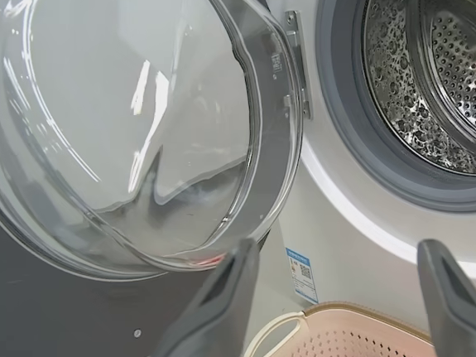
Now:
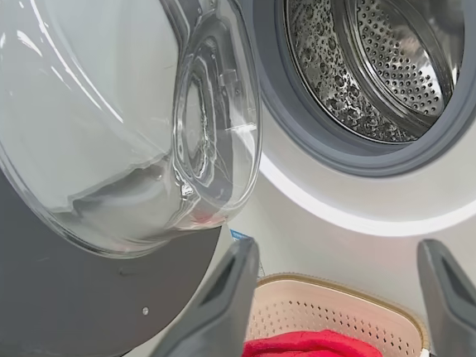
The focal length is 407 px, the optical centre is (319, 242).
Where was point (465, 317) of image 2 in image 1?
on the gripper
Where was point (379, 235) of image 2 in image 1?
hidden
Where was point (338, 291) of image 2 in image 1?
[396, 328]
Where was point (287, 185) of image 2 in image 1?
[350, 211]
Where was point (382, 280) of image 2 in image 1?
hidden
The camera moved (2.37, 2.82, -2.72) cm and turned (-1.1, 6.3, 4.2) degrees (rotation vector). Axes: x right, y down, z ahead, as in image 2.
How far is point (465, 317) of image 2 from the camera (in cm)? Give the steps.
In image 1: it moves with the camera, so can't triangulate
Depth: about 8.2 cm
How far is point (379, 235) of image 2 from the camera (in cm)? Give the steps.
In image 1: hidden, so can't triangulate
Depth: about 52.6 cm
